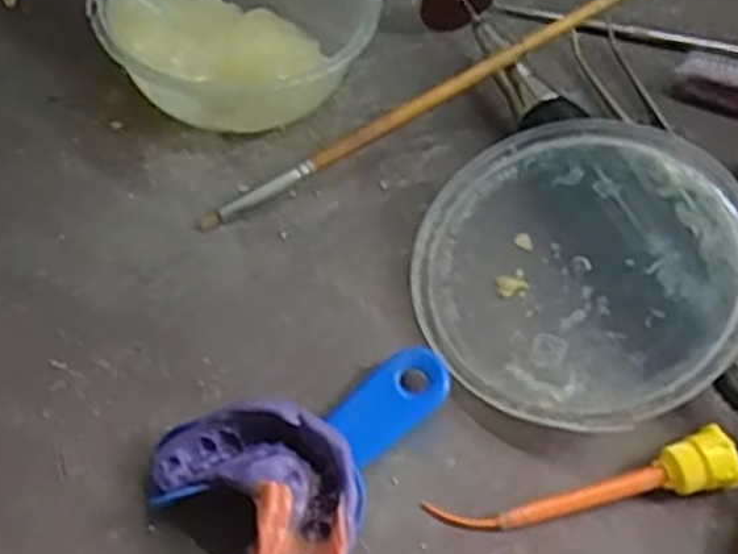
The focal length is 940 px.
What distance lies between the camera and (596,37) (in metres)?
0.39

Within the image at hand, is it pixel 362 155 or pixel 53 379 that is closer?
pixel 53 379

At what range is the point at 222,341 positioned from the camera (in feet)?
0.99

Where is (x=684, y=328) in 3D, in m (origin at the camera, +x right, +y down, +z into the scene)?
(0.093, 0.015, 0.286)

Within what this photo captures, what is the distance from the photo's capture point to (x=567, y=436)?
0.953ft

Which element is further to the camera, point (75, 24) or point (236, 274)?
point (75, 24)

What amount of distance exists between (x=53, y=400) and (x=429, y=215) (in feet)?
0.45

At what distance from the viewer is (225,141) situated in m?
0.34

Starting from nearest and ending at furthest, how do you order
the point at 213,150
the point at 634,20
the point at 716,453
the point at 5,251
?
the point at 716,453 < the point at 5,251 < the point at 213,150 < the point at 634,20

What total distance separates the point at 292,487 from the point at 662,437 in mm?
115

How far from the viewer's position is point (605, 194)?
1.030 feet

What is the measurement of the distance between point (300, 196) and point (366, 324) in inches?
2.13

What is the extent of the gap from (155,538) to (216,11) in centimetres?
19.9

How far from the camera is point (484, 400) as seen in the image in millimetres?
291

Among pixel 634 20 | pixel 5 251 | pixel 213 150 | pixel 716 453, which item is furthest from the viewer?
pixel 634 20

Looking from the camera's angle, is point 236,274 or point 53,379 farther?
point 236,274

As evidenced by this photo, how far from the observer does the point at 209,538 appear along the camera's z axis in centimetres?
26.6

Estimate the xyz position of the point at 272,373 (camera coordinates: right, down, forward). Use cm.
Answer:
(-3.1, 3.0, 29.6)

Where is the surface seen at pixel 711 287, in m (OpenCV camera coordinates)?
(0.102, 0.003, 0.290)

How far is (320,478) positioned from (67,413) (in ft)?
0.27

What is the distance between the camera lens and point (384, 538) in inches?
10.54

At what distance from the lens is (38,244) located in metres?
0.32

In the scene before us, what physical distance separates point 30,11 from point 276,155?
0.420 feet
